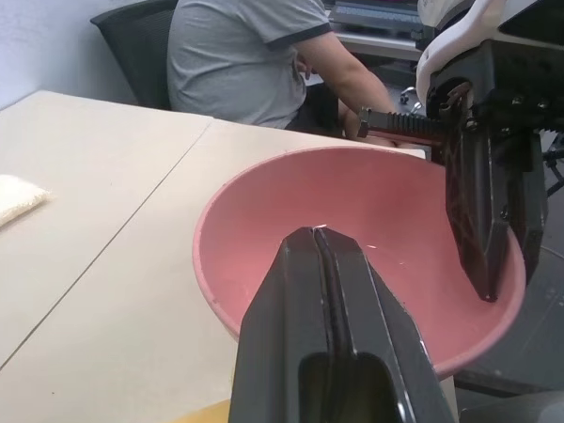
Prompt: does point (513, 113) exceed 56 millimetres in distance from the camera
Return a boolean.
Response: true

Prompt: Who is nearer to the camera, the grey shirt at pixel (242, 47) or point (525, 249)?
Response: point (525, 249)

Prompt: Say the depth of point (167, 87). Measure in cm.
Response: ~90.3 centimetres

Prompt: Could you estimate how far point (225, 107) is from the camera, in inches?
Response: ~33.7 inches

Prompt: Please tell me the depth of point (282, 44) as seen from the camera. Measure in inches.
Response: ~32.0 inches

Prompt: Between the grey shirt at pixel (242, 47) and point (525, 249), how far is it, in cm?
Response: ~80.2 centimetres

